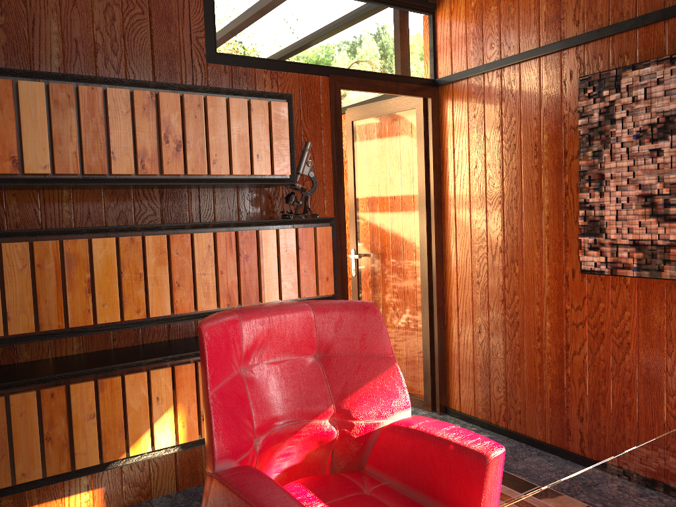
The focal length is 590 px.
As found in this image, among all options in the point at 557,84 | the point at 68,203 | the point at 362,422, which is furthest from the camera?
the point at 557,84

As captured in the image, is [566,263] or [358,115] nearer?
[566,263]

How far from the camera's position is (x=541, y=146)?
9.29 feet

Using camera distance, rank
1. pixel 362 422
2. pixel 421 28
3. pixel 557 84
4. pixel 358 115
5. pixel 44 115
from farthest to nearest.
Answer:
pixel 358 115
pixel 421 28
pixel 557 84
pixel 44 115
pixel 362 422

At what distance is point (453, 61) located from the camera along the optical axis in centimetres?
328

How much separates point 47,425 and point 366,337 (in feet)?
3.93

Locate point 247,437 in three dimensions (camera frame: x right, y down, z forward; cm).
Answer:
(-23, 47, 150)

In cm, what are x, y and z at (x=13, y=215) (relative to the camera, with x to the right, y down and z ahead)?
(-124, -15, 224)

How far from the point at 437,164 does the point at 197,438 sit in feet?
6.57

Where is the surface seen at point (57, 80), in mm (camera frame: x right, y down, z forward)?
(-982, -603, 2046)

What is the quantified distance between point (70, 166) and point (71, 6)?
738mm

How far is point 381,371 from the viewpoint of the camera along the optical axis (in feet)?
5.56

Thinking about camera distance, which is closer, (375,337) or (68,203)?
(375,337)

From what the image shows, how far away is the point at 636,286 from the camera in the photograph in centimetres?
248

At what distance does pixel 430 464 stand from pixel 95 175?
4.99ft

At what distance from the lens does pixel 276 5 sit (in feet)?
9.31

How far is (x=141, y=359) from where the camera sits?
88.4 inches

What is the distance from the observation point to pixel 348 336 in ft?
5.68

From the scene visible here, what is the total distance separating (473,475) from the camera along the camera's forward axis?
1371mm

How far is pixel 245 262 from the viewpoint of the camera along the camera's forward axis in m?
2.43

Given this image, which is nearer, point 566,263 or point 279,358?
point 279,358

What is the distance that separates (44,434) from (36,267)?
58 cm

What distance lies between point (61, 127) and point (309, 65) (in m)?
1.32
